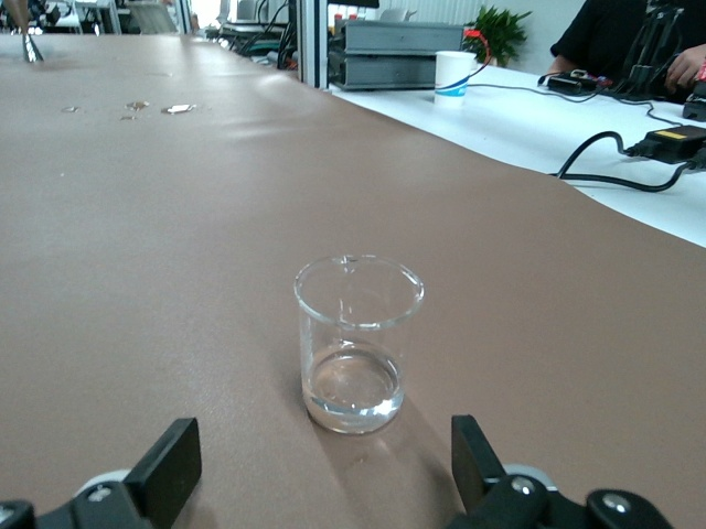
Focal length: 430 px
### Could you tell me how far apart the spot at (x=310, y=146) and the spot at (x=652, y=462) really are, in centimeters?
Estimated: 42.4 centimeters.

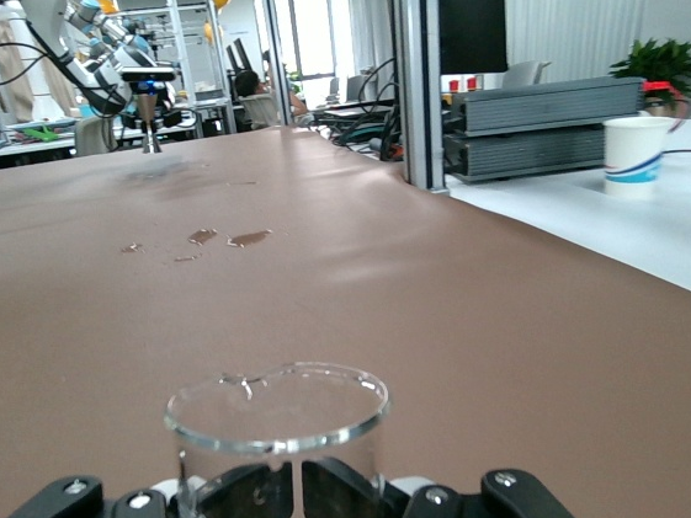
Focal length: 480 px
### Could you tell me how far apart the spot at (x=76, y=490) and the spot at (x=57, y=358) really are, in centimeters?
Estimated: 27.2 centimeters.

